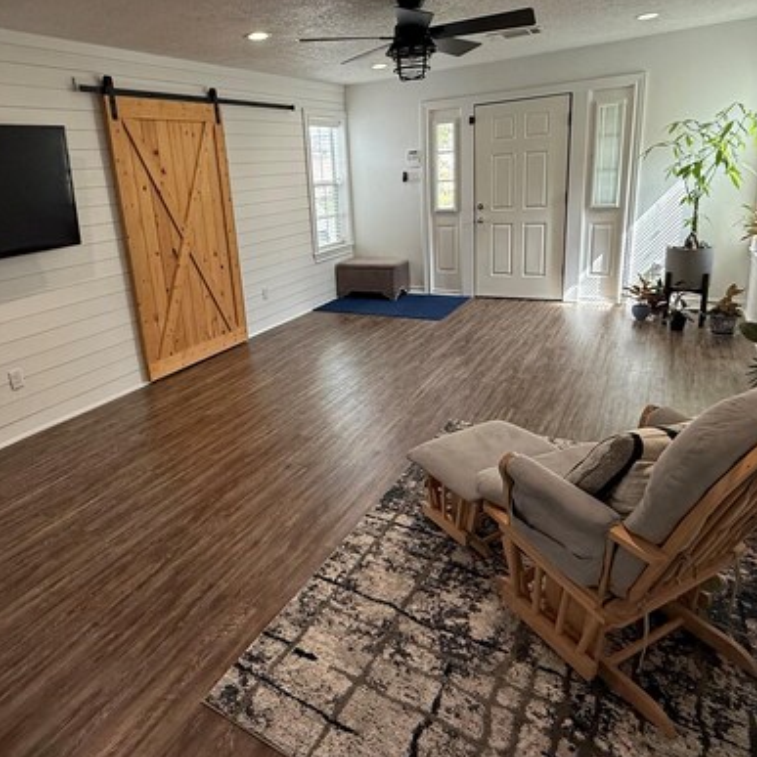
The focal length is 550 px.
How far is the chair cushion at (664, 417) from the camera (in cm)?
196.1
